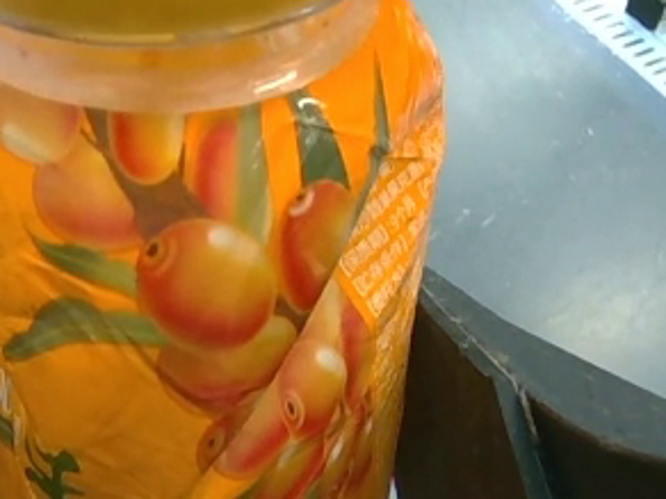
Point (480, 488) is farther from the camera than point (199, 208) by 2.3 cm.
In this image, the depth of the bottle at pixel (174, 358) is roughly 8.3 cm.
Relative to the camera, point (468, 64) is deeper than point (306, 12) by 57.0 cm.
Point (231, 169) is at a depth of 7.7 cm.
